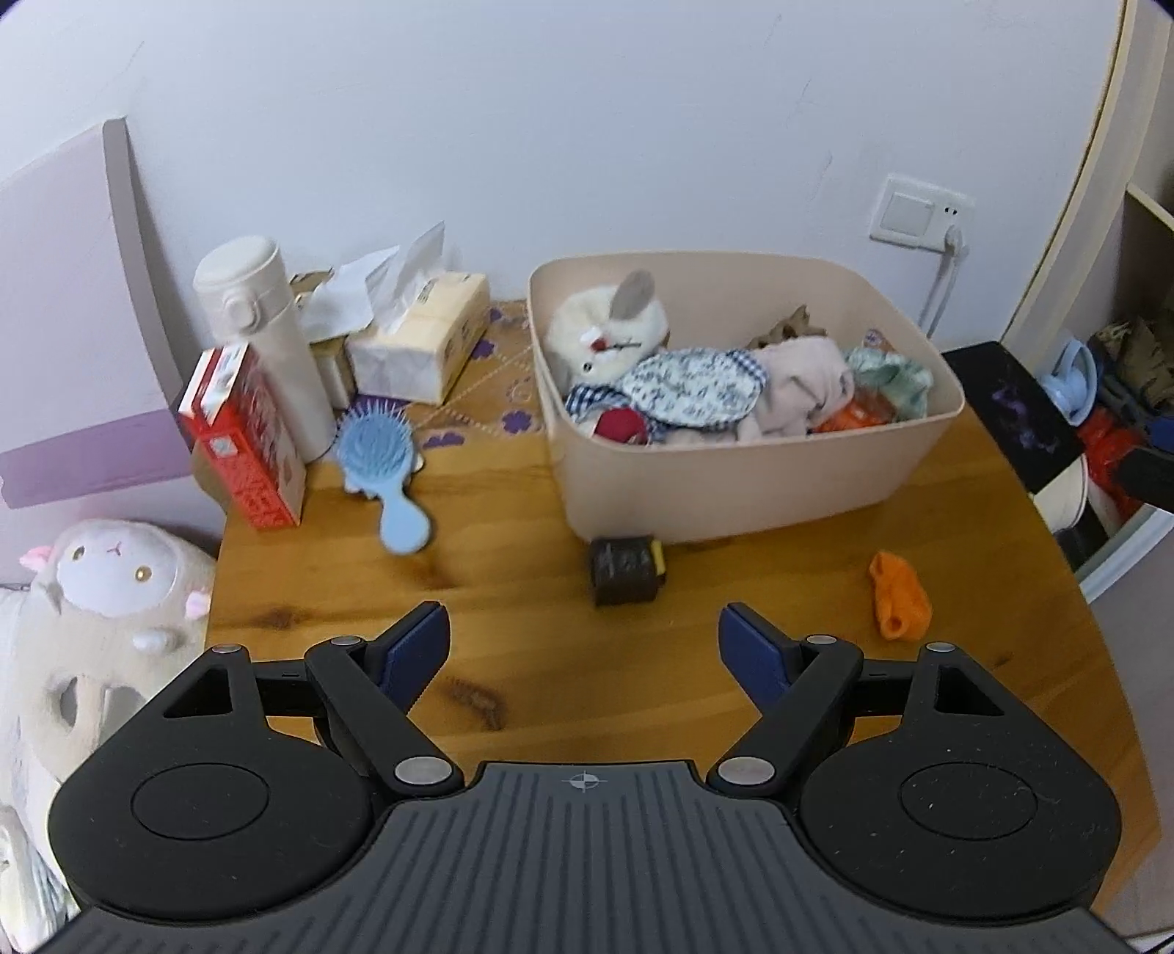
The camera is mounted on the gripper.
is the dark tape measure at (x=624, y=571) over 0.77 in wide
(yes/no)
yes
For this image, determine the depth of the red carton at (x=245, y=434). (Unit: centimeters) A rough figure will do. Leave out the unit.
29
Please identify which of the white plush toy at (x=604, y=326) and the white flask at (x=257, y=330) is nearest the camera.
white flask
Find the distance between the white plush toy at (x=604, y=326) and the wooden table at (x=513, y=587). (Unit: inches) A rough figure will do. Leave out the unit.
8
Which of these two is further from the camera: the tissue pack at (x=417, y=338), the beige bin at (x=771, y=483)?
tissue pack
